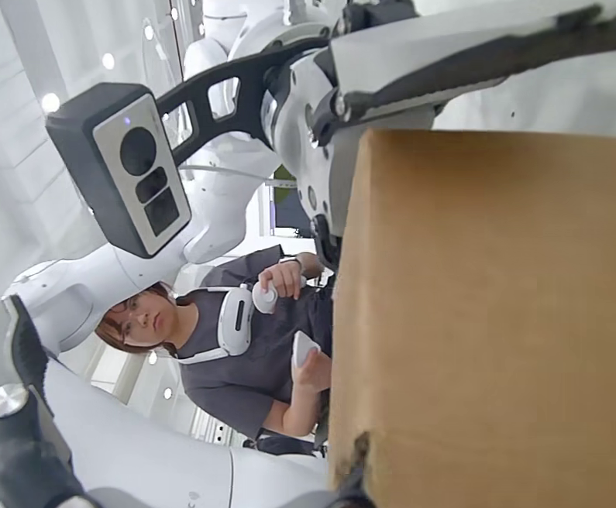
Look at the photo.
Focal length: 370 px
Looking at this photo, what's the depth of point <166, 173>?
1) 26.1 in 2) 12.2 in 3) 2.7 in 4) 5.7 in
4
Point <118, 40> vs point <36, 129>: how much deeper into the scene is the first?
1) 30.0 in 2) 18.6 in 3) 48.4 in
3
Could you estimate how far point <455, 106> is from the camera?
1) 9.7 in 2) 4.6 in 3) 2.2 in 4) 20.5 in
1
